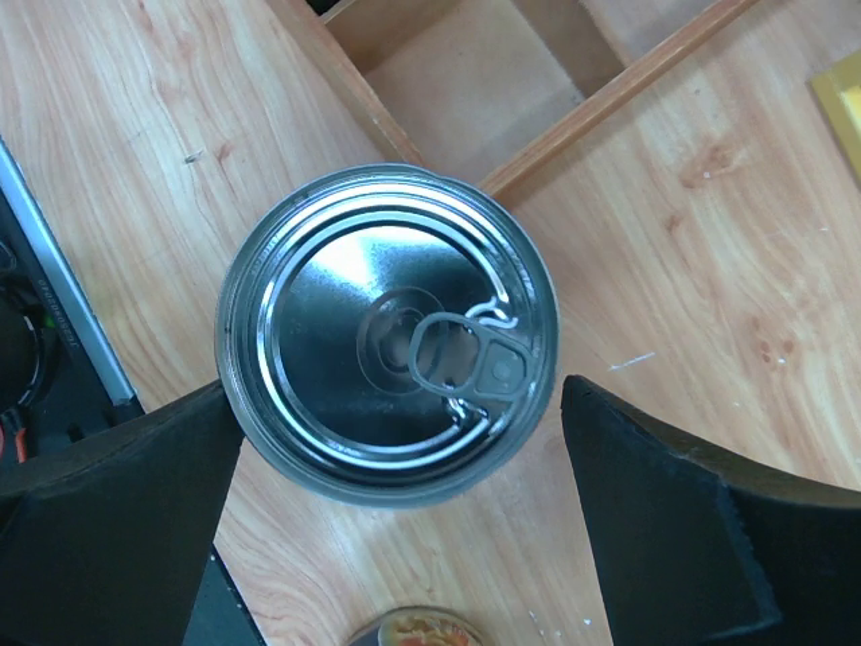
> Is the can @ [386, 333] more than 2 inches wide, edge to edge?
Yep
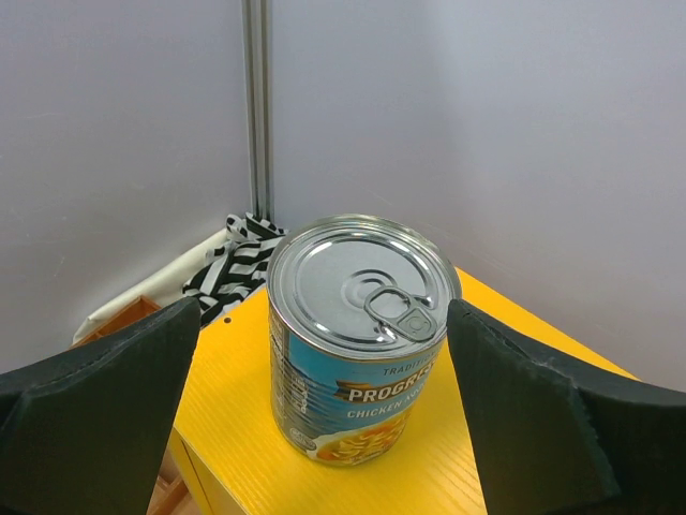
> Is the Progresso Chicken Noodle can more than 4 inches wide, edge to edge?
Nope
